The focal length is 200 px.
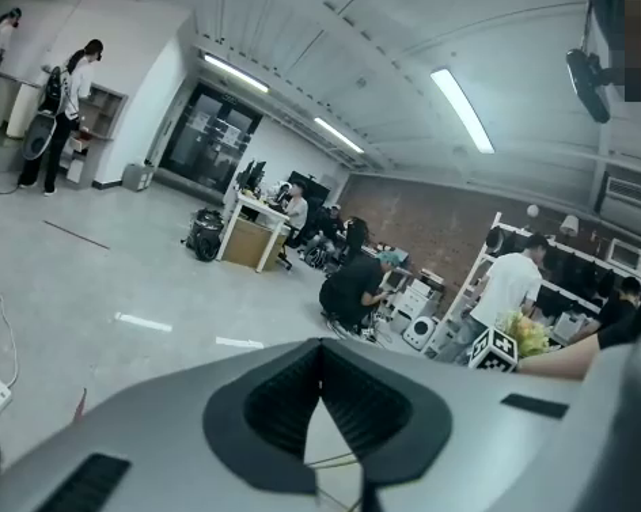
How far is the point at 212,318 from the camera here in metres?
1.29

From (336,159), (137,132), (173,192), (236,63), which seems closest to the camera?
(137,132)

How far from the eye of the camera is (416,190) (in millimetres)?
3963

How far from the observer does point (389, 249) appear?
3.89 m

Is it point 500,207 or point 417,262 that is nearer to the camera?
point 500,207

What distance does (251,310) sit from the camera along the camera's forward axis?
5.335 ft

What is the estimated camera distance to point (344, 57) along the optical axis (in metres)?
1.88

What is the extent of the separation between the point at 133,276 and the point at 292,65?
3.50 metres

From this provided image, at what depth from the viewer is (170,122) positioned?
11.203 feet

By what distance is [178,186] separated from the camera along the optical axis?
3.93 metres

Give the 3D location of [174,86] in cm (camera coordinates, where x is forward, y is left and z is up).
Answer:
(240.2, 260.0, 297.6)

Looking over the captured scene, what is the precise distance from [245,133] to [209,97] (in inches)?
49.77

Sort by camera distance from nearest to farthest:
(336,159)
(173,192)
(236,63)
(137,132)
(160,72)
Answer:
(160,72), (137,132), (236,63), (173,192), (336,159)

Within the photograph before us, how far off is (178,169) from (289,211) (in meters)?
3.31

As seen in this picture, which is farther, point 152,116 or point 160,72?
point 152,116

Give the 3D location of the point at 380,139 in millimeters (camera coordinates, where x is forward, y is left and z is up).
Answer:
(3698, -1261, 2377)

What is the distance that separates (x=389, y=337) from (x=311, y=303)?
3.456 ft

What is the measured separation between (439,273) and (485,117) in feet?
7.73

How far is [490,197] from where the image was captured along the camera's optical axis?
267.1cm

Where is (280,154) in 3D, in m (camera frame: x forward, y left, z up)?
(4.324, 0.929, 2.365)

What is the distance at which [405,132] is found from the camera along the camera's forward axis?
302.9 cm

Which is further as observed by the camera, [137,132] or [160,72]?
[137,132]

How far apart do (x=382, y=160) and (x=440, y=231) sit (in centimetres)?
213.9
